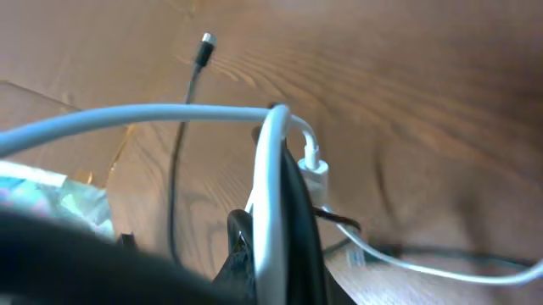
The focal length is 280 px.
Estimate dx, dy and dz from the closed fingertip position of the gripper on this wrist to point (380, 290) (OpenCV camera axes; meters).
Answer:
(0.086, 0.073, 0.116)

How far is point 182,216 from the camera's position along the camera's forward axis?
45.9cm

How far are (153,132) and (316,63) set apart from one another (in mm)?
498

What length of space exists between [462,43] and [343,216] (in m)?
0.182

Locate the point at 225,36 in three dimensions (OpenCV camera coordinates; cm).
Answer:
(-9.5, -25.0, 59.5)

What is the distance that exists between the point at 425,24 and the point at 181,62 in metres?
0.624

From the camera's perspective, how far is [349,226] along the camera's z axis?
24.7 centimetres

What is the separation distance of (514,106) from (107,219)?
3.451ft

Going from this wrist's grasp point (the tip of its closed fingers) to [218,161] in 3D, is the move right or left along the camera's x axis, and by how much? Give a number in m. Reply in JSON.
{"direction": "left", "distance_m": 0.080}

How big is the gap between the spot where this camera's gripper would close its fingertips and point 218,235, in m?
0.300

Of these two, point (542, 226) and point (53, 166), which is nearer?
point (542, 226)

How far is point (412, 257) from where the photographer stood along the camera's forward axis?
204 millimetres

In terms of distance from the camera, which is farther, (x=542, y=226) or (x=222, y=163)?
(x=222, y=163)

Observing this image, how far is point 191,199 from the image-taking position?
457mm

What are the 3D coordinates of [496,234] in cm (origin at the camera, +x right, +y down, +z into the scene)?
(14.7, 5.4, 17.6)

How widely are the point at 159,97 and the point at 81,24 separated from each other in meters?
0.251

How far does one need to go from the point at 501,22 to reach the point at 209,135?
16.01 inches

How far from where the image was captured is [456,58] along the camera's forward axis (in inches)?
9.13

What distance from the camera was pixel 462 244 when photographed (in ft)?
0.610

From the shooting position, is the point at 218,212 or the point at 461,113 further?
the point at 218,212

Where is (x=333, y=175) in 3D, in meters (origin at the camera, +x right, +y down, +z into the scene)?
(0.065, 0.025, 0.278)

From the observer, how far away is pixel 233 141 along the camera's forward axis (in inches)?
16.88

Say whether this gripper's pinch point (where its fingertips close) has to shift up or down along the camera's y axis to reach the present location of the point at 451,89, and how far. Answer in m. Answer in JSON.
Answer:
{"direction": "up", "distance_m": 0.086}

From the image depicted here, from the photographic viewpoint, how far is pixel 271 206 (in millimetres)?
73

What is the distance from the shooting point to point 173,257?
43.6 cm

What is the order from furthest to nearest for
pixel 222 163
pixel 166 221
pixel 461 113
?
pixel 166 221 > pixel 222 163 > pixel 461 113

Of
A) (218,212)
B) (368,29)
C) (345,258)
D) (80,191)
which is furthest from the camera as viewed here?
(80,191)
